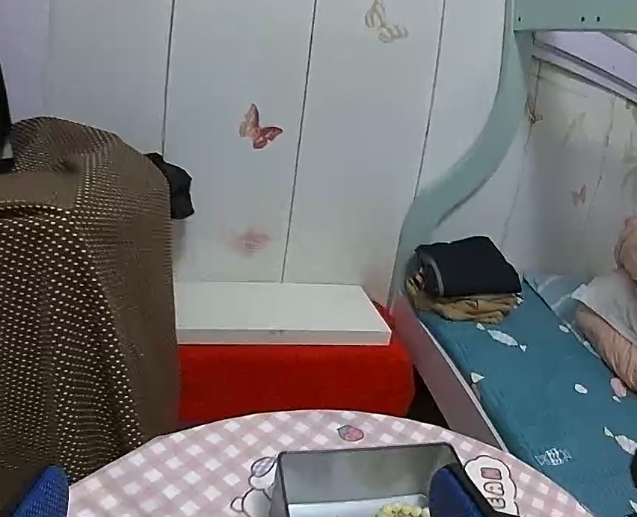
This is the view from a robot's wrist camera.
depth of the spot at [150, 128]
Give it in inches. 48.4
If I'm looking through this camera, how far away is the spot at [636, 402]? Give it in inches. 41.1
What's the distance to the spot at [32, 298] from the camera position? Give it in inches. 22.3
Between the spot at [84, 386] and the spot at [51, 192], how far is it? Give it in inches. 12.0
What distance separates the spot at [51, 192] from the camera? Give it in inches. 23.7
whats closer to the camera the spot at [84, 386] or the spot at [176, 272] spot at [84, 386]
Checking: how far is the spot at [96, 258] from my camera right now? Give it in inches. 24.5
